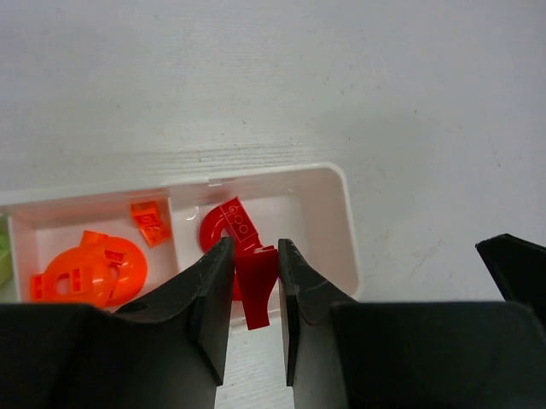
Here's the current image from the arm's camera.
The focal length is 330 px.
Prompt: What distance separates pixel column 50, row 123 from the camera?
Response: About 230 mm

Prompt: Between pixel column 479, row 138 and pixel column 384, row 277, what's the distance?
Response: About 198 mm

Prompt: how far apart pixel column 304, row 141 and pixel column 50, row 123
Response: About 194 mm

Prompt: How big is the depth gap between pixel column 304, row 141 and pixel column 72, row 128?
Response: About 60 mm

Prompt: How much distance separates the camera from pixel column 241, row 144?
Response: About 274 mm

Prompt: what is distance of pixel column 242, row 33 to the camera
Response: About 286 mm

Prompt: Which is the more faraway one, pixel column 384, row 277 or pixel column 479, row 138?
Response: Pixel column 479, row 138

